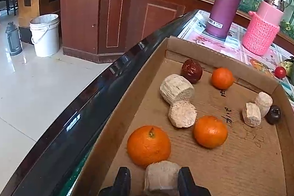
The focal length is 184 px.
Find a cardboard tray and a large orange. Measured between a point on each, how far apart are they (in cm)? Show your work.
Cardboard tray: pixel (245, 177), depth: about 16.4 cm
Large orange: pixel (149, 146), depth: about 13.8 cm
Difference in the image plane: about 10.3 cm
Depth difference = 16.4 - 13.8 = 2.6 cm
Distance = sqrt(difference in the image plane^2 + depth difference^2) = sqrt(10.3^2 + 2.6^2) = 10.6 cm
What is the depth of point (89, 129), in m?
0.176
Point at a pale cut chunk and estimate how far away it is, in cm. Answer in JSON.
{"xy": [161, 183], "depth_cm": 12.2}
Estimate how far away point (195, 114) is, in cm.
17.7
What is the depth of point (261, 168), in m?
0.175
